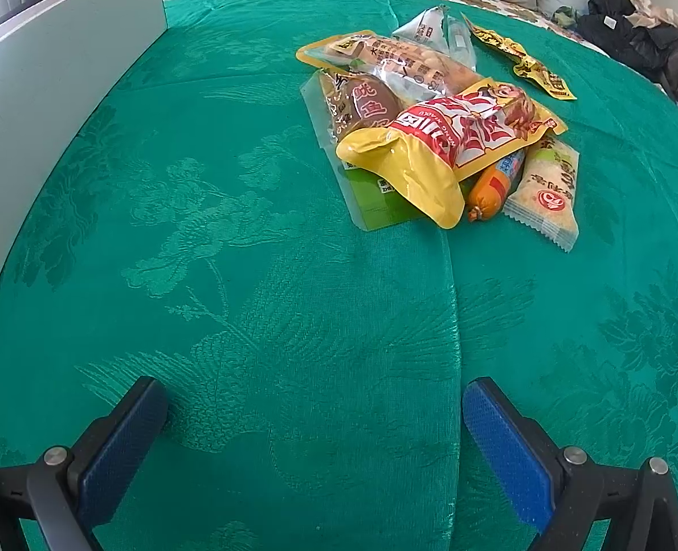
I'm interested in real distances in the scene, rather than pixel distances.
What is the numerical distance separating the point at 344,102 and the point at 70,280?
0.164 meters

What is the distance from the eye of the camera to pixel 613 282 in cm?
14.5

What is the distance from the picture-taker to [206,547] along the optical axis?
8.0 centimetres

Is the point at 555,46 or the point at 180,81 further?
the point at 555,46

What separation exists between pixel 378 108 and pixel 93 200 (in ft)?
0.527

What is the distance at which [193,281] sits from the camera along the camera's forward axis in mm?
131

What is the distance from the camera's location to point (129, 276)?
0.428 ft

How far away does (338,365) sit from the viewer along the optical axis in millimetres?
118

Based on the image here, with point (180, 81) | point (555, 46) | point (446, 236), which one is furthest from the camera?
point (555, 46)

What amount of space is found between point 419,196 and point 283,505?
0.405 feet

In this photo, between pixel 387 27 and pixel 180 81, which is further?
pixel 387 27

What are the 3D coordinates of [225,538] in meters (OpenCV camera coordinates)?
(-0.034, 0.083, 0.083)

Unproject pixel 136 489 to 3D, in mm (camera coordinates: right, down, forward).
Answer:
(-67, 72, 87)

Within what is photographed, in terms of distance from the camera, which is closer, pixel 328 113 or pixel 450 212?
pixel 450 212

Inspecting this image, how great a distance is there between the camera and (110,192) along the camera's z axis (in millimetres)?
156

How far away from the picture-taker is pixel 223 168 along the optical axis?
0.167 metres

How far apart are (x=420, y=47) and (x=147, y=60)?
24.9 cm

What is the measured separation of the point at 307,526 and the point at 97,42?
1.111 ft

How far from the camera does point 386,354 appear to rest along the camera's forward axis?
4.75 inches

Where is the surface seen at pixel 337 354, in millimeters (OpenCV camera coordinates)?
(-1, 27, 120)

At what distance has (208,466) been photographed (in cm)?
9.6

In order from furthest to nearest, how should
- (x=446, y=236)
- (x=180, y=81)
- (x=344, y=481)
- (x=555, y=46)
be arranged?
(x=555, y=46) → (x=180, y=81) → (x=446, y=236) → (x=344, y=481)

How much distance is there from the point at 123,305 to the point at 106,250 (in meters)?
0.033
